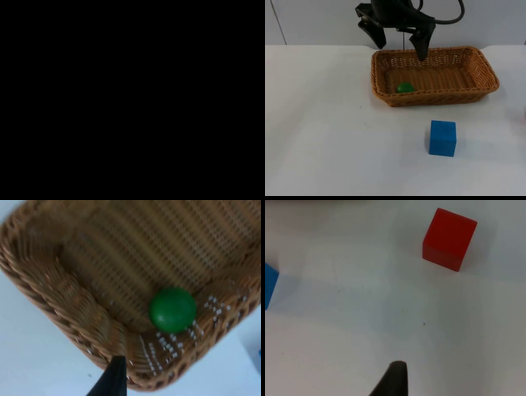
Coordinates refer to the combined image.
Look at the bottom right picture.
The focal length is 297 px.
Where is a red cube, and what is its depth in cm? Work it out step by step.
Location: (449, 239)
Edge pixels: (437, 264), (457, 214)
Size in pixels = √((457 - 437)² + (264 - 214)²) = 54 px
Physical size ≈ 6.3 cm
Distance = focal length · physical size / size in pixels = 297 · 6.3 / 54 = 34.6 cm
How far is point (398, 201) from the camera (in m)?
0.40
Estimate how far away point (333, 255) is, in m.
0.38
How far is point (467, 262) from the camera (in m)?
0.38
